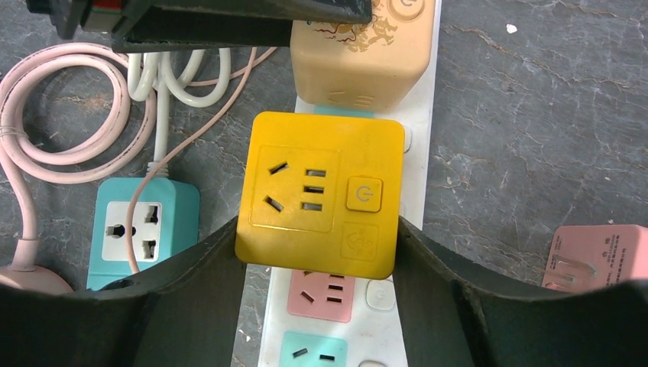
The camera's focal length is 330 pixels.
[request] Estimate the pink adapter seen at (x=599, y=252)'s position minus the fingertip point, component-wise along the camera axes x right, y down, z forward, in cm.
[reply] (13.5, 1.6, 0.8)
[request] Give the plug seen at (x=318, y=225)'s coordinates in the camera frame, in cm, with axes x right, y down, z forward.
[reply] (-0.1, 1.5, 12.1)
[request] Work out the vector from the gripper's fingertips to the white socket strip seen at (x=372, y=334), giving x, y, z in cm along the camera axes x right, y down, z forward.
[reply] (2.7, 6.0, 1.9)
